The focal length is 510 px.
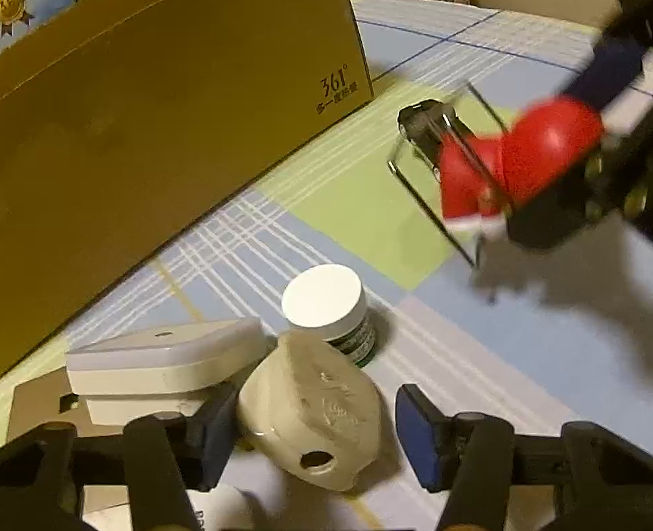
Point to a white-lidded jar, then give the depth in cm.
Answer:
(328, 309), 18.1 cm

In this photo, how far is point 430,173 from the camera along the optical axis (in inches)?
10.67

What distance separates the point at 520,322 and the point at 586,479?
12.5 centimetres

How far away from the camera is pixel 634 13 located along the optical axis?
0.410 feet

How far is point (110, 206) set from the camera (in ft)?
0.836

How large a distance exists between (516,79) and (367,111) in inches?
4.29

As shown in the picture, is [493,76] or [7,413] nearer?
[7,413]

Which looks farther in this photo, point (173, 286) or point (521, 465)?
point (173, 286)

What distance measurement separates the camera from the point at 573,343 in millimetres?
176

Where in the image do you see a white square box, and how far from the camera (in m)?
[165, 360], 0.147 m

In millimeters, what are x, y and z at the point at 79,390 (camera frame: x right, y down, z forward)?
(-87, 44, 161)

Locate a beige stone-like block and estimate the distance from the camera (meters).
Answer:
[311,417], 0.139 meters

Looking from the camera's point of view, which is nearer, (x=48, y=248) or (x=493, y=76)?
(x=48, y=248)

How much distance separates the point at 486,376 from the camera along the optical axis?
178 mm

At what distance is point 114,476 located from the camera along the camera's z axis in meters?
0.087

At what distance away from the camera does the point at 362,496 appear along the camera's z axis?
0.159m

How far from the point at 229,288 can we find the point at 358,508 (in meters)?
0.133

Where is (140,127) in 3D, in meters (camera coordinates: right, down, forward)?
(-0.097, -0.073, 0.247)

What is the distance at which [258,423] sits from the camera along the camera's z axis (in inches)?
5.50

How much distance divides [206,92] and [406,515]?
22.9cm
